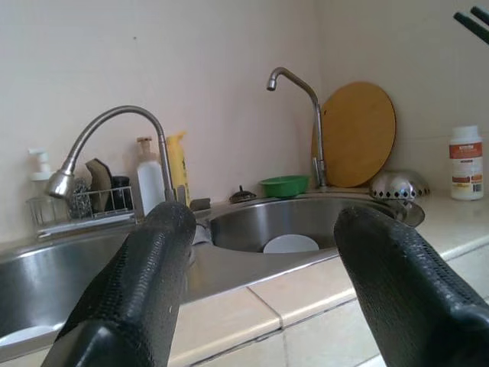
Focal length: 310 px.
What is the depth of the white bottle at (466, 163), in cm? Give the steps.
True size ≈ 13.7 cm
Endpoints: (464, 126), (468, 200)
Apparent size = √((468 - 464)² + (200 - 126)²) = 74 px
Depth = focal length × true size / apparent size = 310 × 13.7 / 74 = 57.4 cm
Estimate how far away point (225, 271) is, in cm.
39.9
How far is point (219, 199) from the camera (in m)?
0.877
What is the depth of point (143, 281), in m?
0.061
